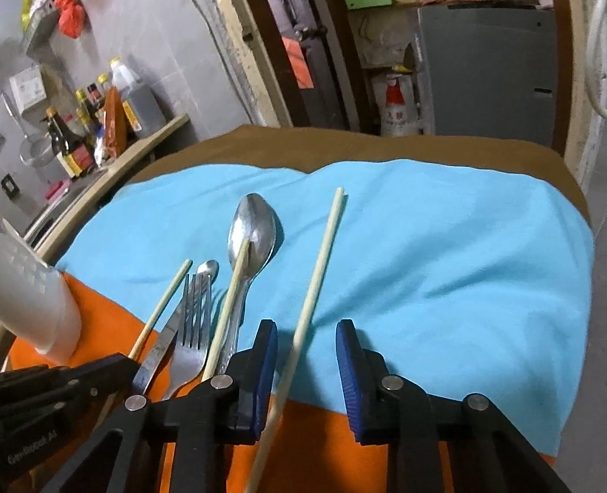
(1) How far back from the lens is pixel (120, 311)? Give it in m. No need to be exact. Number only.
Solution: 0.19
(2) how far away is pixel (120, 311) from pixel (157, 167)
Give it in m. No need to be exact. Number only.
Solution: 0.22
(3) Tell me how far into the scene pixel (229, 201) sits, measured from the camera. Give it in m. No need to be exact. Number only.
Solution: 0.21
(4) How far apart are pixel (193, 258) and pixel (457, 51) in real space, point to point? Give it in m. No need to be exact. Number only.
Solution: 0.88
